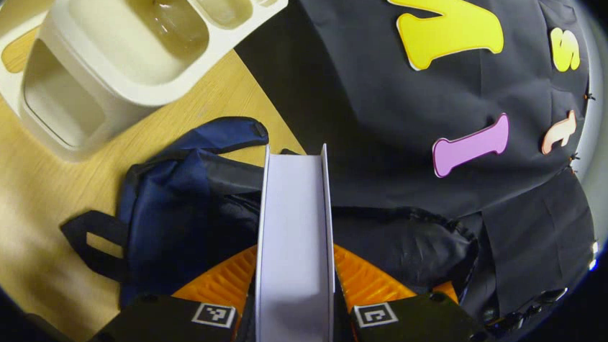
Prompt: The spot at pixel [331, 258] vs the spot at pixel [321, 185], which is nearer the lens? Answer in JSON.
Response: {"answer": "spot at pixel [331, 258]"}

Prompt: If you measured straight from the spot at pixel [450, 68] to the spot at pixel [331, 258] with a ruler, what would you get, in centimeters? Answer in JSON.
Response: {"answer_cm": 54.5}

Prompt: how far is the spot at pixel [175, 139] from the spot at pixel [321, 185] in real life
(in centimeters) Answer in JSON.
Response: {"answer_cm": 20.8}

Prompt: The spot at pixel [450, 68] is how far from the camera, in centimeters? Answer in JSON.
Response: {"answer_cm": 40.3}

Prompt: How far away from the viewer does the spot at pixel [304, 147] sit, in centimeters? Answer in JSON.
Response: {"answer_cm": 65.0}

Prompt: farther from camera: the spot at pixel [300, 219] or the spot at pixel [175, 139]? Answer in JSON.
Response: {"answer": "spot at pixel [175, 139]"}

Prompt: So how far away from us is the spot at pixel [201, 201] in this picture, in centimeters? Answer in JSON.
Response: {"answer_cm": 21.5}

